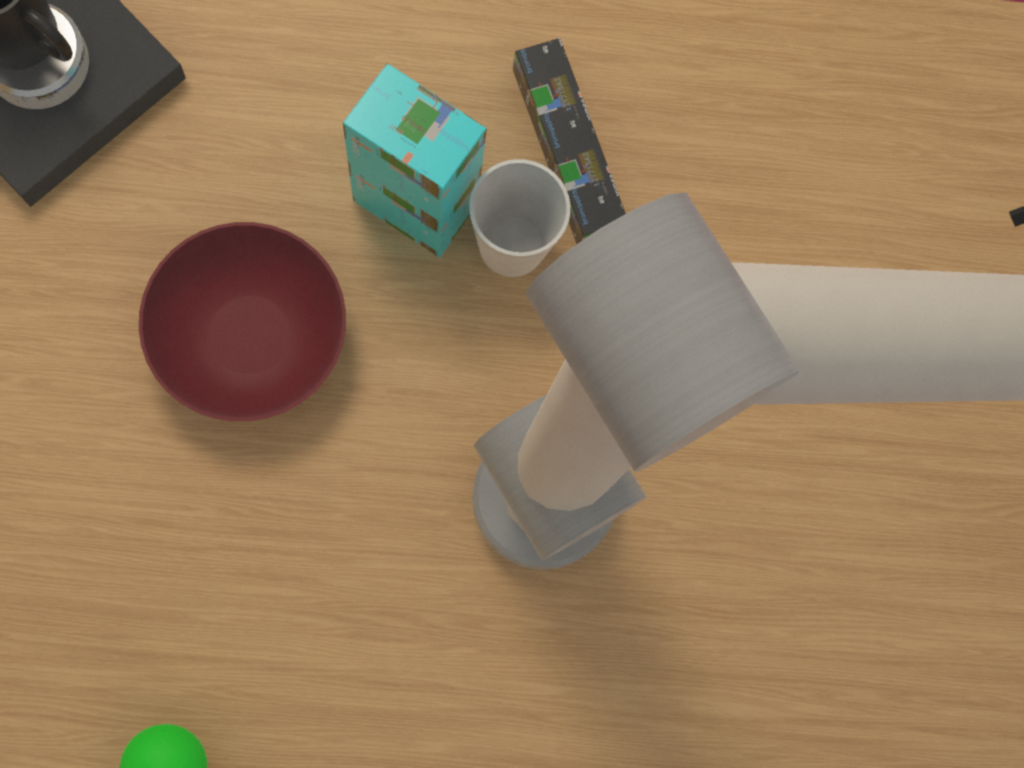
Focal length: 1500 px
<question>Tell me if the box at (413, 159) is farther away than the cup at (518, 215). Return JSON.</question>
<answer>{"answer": false}</answer>
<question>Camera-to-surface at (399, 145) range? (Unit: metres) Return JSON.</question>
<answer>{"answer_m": 1.12}</answer>
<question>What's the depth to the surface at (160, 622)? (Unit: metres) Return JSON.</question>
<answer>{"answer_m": 1.22}</answer>
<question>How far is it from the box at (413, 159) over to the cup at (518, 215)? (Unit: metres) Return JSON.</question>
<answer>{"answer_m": 0.20}</answer>
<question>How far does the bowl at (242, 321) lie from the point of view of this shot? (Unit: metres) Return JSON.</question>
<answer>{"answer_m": 1.27}</answer>
